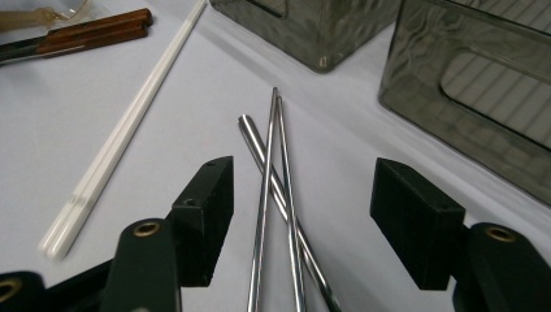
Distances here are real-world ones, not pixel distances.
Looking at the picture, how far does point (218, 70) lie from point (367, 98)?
11.4cm

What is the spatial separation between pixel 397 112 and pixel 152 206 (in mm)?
162

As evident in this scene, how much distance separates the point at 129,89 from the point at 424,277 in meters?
0.233

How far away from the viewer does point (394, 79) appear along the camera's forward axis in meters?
0.166

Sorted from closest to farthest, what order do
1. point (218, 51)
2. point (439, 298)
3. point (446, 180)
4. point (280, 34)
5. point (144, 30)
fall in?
point (439, 298) < point (446, 180) < point (280, 34) < point (218, 51) < point (144, 30)

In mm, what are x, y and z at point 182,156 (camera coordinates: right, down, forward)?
(-60, 0, 183)

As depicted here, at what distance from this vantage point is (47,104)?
0.746ft

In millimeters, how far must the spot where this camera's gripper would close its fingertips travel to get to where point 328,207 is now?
50

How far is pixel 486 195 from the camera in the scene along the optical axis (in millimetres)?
149

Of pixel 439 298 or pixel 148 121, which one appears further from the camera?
pixel 148 121

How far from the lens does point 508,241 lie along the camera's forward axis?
0.062 meters

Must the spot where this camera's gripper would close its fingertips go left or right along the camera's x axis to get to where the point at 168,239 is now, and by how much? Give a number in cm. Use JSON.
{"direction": "left", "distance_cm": 3.2}

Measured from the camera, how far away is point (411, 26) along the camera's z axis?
138 mm

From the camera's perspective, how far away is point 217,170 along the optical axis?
88 millimetres

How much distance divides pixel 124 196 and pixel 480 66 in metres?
0.210

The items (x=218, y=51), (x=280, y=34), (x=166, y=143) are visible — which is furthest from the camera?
(x=218, y=51)

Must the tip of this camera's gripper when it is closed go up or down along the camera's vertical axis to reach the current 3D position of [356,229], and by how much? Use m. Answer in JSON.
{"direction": "down", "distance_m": 0.031}

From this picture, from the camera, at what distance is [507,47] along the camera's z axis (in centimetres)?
11.3

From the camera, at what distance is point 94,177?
0.591ft

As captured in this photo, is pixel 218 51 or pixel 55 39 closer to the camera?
pixel 218 51

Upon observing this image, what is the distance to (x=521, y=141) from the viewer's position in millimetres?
131

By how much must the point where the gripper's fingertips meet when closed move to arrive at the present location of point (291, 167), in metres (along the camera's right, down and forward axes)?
(0.001, 0.000, 0.057)

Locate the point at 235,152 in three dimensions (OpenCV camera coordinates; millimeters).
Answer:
(-25, -2, 179)

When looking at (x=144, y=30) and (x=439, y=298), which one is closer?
(x=439, y=298)

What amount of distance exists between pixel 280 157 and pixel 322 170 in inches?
1.08

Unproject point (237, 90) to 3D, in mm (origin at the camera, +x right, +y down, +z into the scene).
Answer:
(-28, -48, 208)
